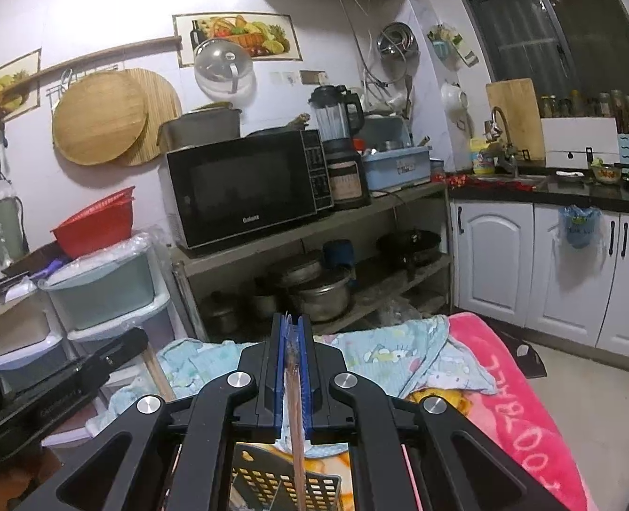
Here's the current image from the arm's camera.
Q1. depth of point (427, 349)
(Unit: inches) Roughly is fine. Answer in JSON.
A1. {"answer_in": 20}

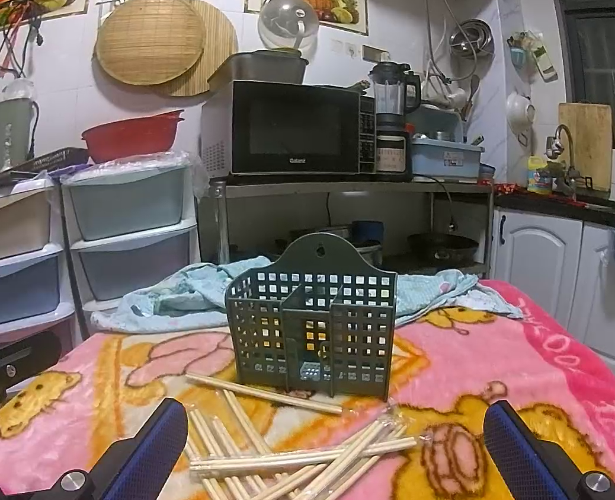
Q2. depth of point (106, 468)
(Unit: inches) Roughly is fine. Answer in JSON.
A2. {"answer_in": 3}

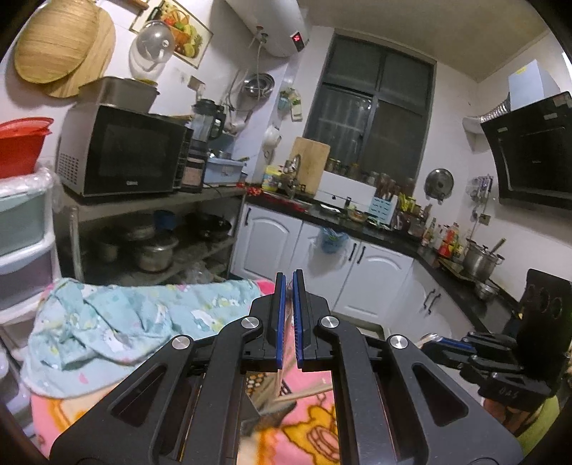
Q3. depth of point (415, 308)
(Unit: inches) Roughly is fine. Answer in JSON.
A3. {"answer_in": 42}

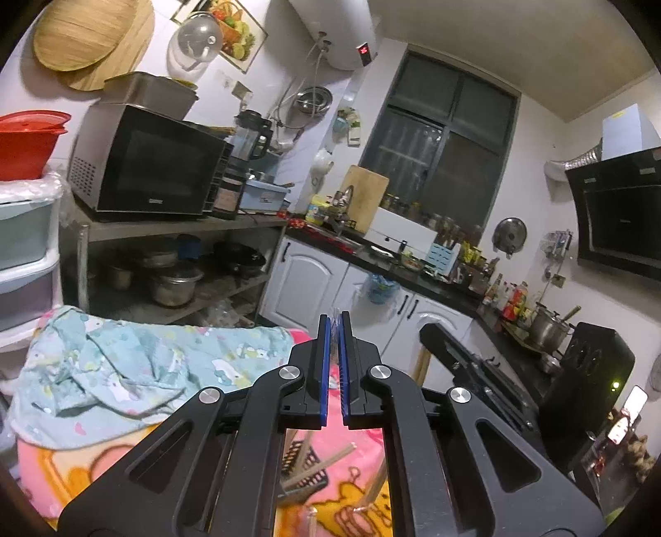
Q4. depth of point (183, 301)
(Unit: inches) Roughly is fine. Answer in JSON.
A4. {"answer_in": 34}

